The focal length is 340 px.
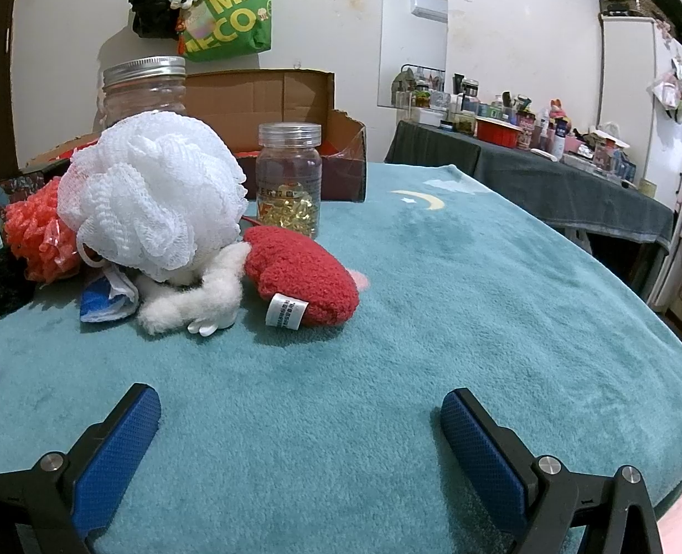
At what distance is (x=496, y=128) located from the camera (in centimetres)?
98.8

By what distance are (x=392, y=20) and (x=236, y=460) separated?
4.994 feet

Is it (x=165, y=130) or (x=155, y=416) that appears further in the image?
(x=165, y=130)

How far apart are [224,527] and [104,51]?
5.410ft

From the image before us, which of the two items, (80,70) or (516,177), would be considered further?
(80,70)

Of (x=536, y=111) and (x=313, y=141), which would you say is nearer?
(x=313, y=141)

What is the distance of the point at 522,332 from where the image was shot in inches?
6.11

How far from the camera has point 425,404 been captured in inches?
4.46

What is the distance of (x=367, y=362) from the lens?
13.1cm

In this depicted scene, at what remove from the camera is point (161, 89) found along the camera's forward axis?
16.2 cm

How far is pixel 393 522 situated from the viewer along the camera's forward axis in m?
0.074

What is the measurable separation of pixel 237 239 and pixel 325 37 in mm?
1283

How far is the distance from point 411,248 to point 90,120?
156.5cm

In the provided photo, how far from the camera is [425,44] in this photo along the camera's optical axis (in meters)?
1.165

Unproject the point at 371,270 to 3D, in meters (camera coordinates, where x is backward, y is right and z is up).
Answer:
(-0.197, 0.017, 0.004)

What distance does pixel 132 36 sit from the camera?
0.946 metres

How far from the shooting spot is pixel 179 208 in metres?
0.124

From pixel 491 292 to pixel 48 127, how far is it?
5.900 ft

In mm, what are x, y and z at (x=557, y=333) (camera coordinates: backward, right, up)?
(-157, 119, -28)

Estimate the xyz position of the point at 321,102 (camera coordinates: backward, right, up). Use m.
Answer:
(-0.489, -0.024, 0.275)

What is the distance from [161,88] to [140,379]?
0.166 meters

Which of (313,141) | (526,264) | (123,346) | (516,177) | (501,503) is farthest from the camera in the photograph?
(516,177)

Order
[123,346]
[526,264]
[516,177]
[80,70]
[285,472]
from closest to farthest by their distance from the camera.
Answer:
[285,472]
[123,346]
[526,264]
[516,177]
[80,70]
